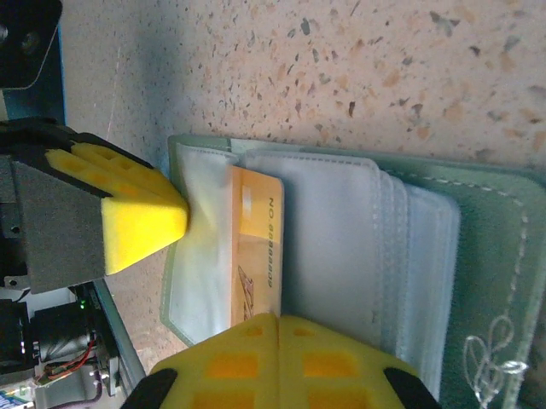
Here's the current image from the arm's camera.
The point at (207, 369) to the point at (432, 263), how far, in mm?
49 millimeters
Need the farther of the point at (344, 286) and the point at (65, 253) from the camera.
the point at (65, 253)
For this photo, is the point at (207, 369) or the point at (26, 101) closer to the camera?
the point at (207, 369)
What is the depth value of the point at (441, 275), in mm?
65 millimeters
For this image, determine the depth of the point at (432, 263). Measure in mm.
66 millimeters
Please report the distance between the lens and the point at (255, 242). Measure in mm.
103 millimeters
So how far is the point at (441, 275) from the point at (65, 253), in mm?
136 millimeters
